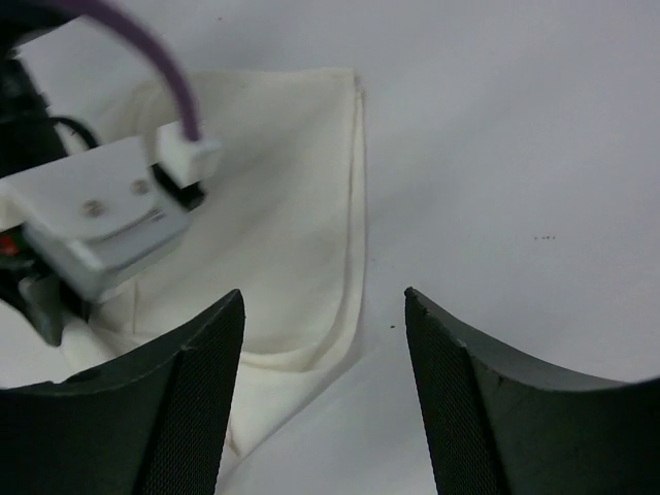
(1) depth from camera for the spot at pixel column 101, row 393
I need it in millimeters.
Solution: About 65mm.
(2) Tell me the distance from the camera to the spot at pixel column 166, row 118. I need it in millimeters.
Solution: About 291mm.
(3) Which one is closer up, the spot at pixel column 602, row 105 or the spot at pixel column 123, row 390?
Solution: The spot at pixel column 123, row 390.
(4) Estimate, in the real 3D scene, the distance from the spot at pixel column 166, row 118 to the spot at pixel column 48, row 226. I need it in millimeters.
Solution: About 192mm.
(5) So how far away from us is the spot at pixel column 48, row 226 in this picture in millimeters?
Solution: About 123mm.
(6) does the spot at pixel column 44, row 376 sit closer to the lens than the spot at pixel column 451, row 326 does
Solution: No.
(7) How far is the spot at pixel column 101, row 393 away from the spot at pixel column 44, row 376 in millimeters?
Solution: About 268mm.
